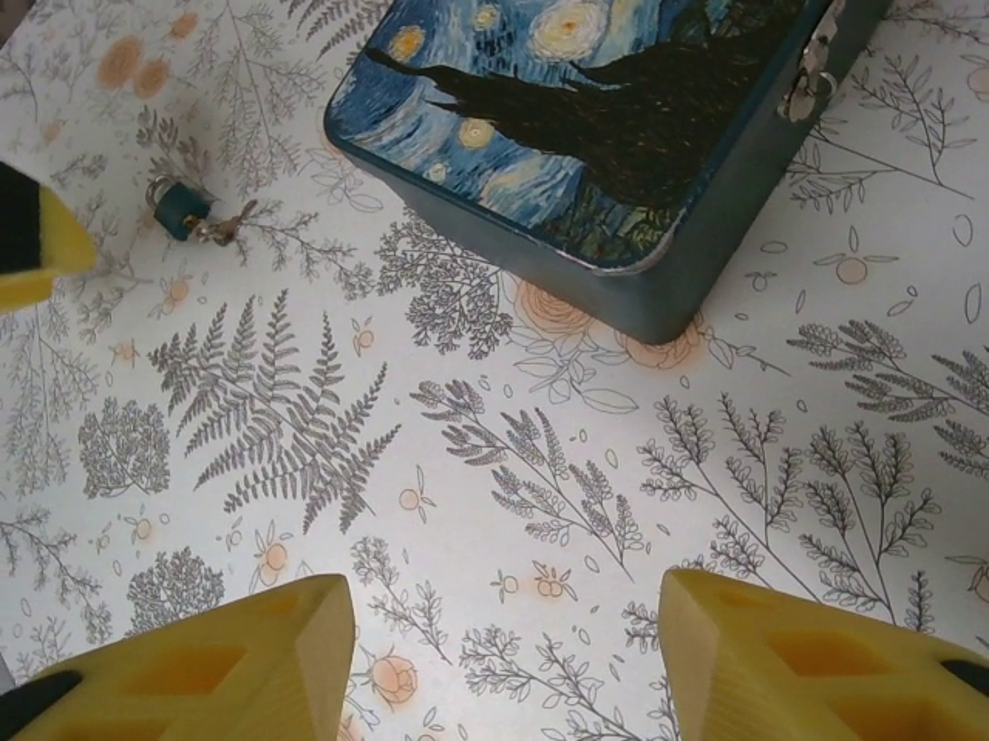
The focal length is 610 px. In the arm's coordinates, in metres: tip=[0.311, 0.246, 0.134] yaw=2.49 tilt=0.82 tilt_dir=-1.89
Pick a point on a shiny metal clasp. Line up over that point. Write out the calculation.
Shiny metal clasp: pixel (815, 84)
Going straight down, the gripper lands at: (624, 578)
Error right in the image ≈ 0.073 m
Error up in the image ≈ 0.138 m
Image right, in the arm's axes = (cos(yaw), sin(yaw)) = (cos(2.49), sin(2.49)) = (-0.795, 0.606)
Image up, in the arm's axes = (-sin(yaw), cos(yaw)) = (-0.606, -0.795)
Move = error right * image right + error up * image up = 0.073 * (-0.795, 0.606) + 0.138 * (-0.606, -0.795) = (-0.142, -0.065) m
Target = tip + move = (0.311, 0.246) + (-0.142, -0.065) = (0.169, 0.181) m
Distance to move = sqrt((-0.142)^2 + (-0.065)^2) = 0.156 m
Already lined up (within 0.02 m)? 0.156 >= 0.02, so no
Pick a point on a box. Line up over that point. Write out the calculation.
Box: pixel (598, 145)
Going straight down, the gripper lands at: (624, 578)
Error right in the image ≈ 0.014 m, after correcting for the viewing angle (in raw pixels, the point is left of the landing spot)
Error up in the image ≈ 0.111 m
Image right, in the arm's axes = (cos(yaw), sin(yaw)) = (cos(2.49), sin(2.49)) = (-0.795, 0.606)
Image up, in the arm's axes = (-sin(yaw), cos(yaw)) = (-0.606, -0.795)
Move = error right * image right + error up * image up = 0.014 * (-0.795, 0.606) + 0.111 * (-0.606, -0.795) = (-0.078, -0.080) m
Target = tip + move = (0.311, 0.246) + (-0.078, -0.080) = (0.233, 0.166) m
Distance to move = sqrt((-0.078)^2 + (-0.080)^2) = 0.112 m
Already lined up (within 0.02 m)? 0.112 >= 0.02, so no
